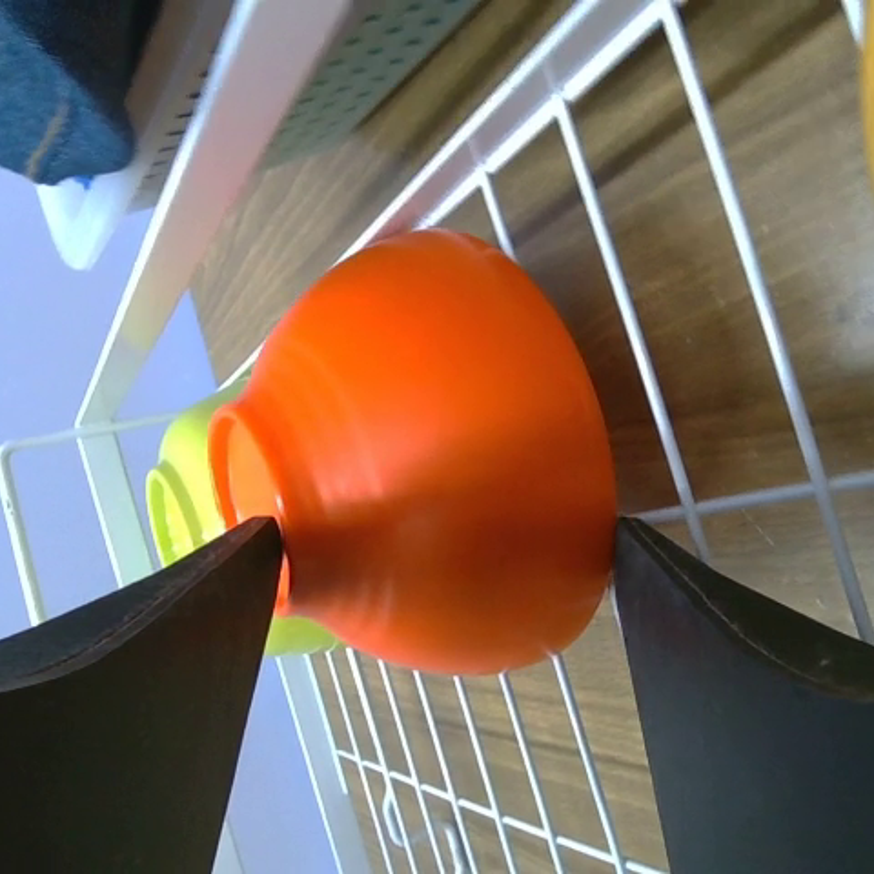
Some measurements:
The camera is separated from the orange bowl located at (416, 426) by 5.3 inches.
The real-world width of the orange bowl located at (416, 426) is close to 2.7 inches.
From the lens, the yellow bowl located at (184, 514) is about 9.1 inches away.
